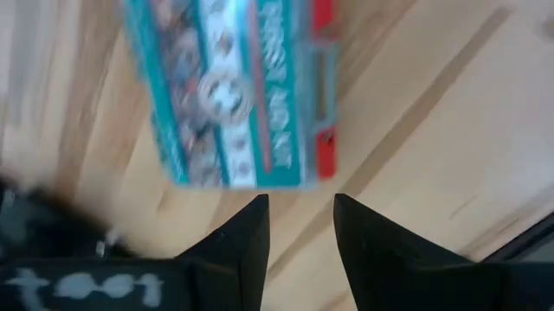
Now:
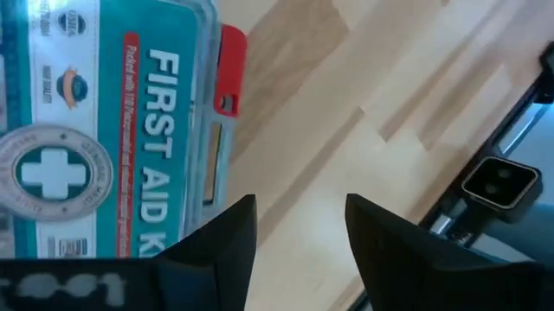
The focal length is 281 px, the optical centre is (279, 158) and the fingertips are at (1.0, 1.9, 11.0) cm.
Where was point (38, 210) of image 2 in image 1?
[220, 117]
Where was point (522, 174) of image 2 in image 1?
out of view
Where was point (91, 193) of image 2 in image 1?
[244, 107]
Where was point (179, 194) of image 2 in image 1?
[294, 107]
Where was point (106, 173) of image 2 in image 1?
[249, 94]
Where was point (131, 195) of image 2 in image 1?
[264, 108]
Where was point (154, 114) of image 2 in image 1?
[270, 50]
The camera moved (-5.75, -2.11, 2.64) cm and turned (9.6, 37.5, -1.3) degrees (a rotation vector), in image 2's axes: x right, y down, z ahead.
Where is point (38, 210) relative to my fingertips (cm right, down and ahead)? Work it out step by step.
In image 1: (220, 117)
Lens distortion: small
Without the rotation = (220, 117) rotated by (-9.6, -37.5, 1.3) degrees = (-44, 153)
Parallax in x = -44 − 38 = -82 px
Pixels from centre = -44 − 279 = -323 px
Depth = (focal length × move right − pixels from centre × move ahead) / parallax = (281 × (-5.75) − (-323) × 2.64) / (-82) = (-1615.75 − (-852.72)) / (-82) = -763.03 / (-82) = 9.3 cm
Right of the camera = (x − centre x) × depth / focal length = (38 − 279) × 9.3 / 281 = -8.0 cm
Down from the camera = (y − centre y) × depth / focal length = (210 − 158) × 9.3 / 281 = 1.7 cm
Offset = (right, down, depth) − fingertips = (-8.0, 1.7, 9.3) − (1.0, 1.9, 11.0) = (-9.0, -0.2, -1.7) cm
If I closed now, would that point be between the fingertips? no
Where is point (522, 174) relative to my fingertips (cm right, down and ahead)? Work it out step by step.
In image 1: out of view, so can't triangulate
Depth by eye ≈ 24.1 cm
Right of the camera ≈ 21.1 cm
Down from the camera ≈ 1.4 cm
Offset = (right, down, depth) − fingertips = (21.1, 1.4, 24.1) − (1.0, 1.9, 11.0) = (20.1, -0.5, 13.1) cm
If I closed now, would that point be between the fingertips? no
